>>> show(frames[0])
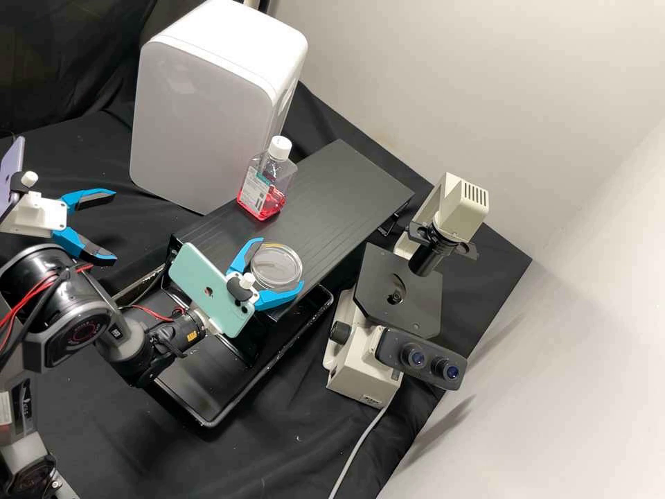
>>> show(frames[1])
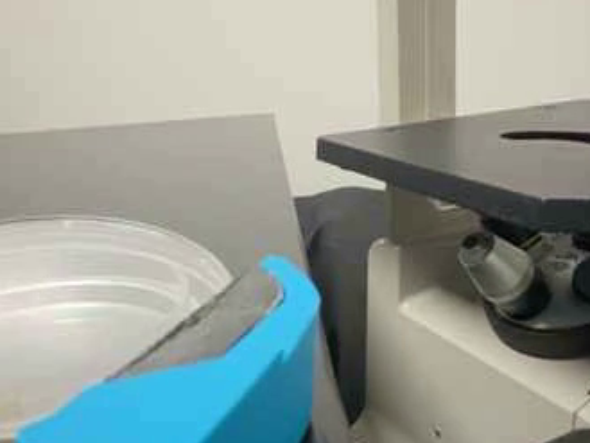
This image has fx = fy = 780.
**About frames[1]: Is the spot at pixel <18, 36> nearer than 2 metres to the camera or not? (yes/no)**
yes

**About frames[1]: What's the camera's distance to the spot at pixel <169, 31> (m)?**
0.944 metres

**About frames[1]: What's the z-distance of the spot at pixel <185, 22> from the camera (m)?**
0.943 metres

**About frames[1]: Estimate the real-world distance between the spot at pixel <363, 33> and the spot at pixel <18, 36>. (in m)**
0.417 metres

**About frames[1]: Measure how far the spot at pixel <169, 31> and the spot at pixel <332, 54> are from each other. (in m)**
0.202 metres

